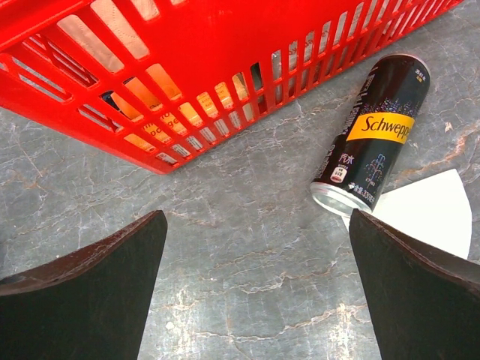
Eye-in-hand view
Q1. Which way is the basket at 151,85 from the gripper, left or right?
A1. Left.

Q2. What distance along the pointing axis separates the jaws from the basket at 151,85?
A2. 8.6 cm.

